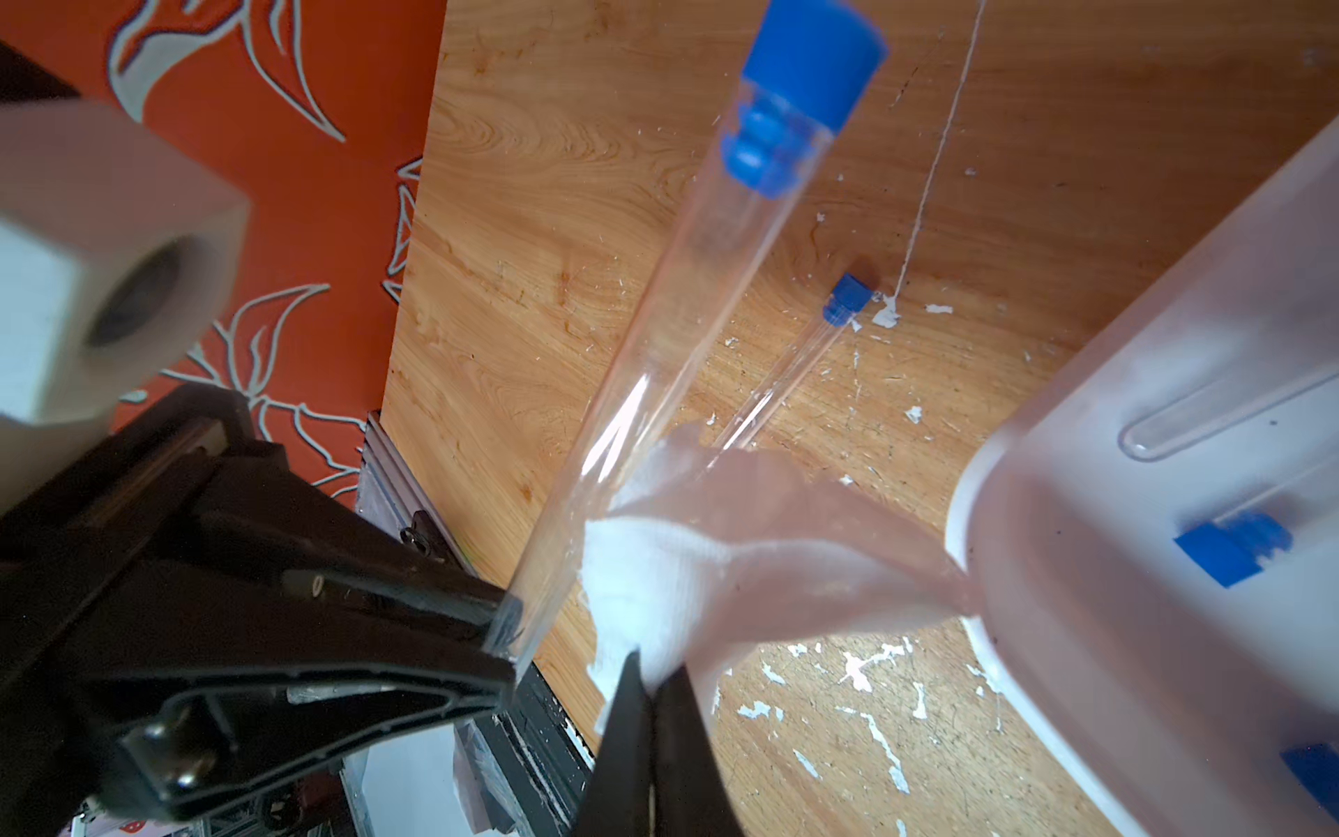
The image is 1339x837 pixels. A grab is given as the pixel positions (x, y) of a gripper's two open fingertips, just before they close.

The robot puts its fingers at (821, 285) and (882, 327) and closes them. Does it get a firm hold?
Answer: Yes

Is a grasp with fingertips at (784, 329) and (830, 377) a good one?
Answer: No

